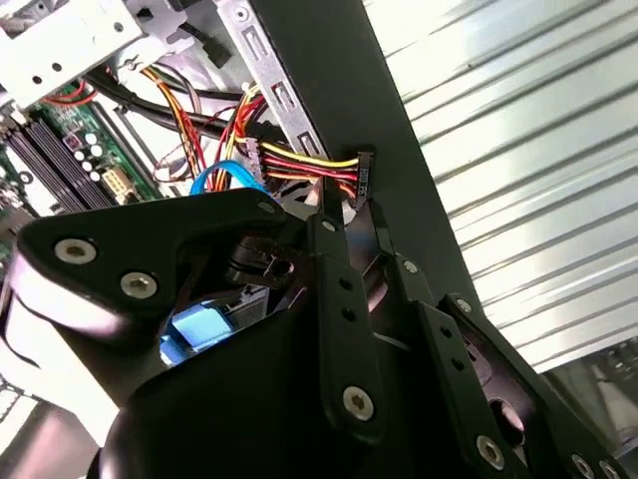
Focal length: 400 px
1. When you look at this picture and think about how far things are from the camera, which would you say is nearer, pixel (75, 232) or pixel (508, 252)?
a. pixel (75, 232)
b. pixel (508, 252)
a.
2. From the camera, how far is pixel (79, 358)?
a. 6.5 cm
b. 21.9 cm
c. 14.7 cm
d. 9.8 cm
a.
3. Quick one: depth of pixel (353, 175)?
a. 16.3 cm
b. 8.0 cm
a.
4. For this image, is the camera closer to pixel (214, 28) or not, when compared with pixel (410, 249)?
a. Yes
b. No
b.
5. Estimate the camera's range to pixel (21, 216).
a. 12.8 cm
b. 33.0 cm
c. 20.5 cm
b.
